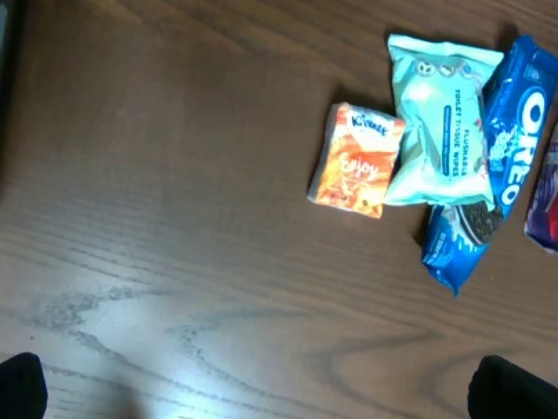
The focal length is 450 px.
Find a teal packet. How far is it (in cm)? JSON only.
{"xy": [442, 71], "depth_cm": 31.0}
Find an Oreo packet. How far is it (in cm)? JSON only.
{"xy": [464, 226], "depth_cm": 33.3}
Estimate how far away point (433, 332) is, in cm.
37.3
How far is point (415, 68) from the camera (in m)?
0.313
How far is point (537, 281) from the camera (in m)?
0.384
